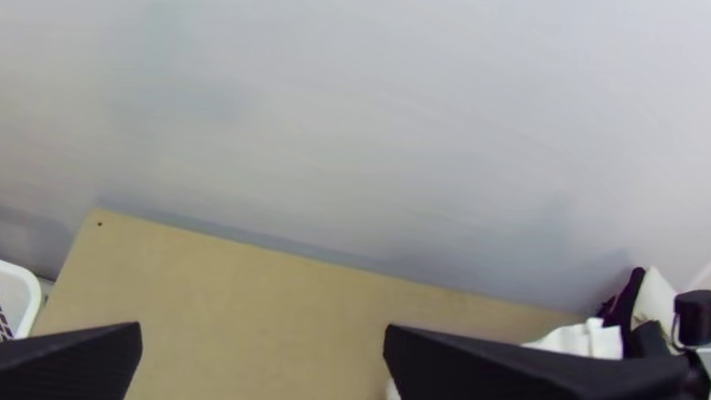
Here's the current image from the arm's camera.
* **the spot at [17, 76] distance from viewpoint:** 39.9 centimetres
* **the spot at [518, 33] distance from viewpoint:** 43.6 centimetres
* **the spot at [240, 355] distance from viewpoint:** 46.1 centimetres
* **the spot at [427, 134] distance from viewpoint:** 53.7 centimetres
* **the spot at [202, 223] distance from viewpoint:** 62.0 centimetres
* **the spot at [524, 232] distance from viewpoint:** 67.3 centimetres
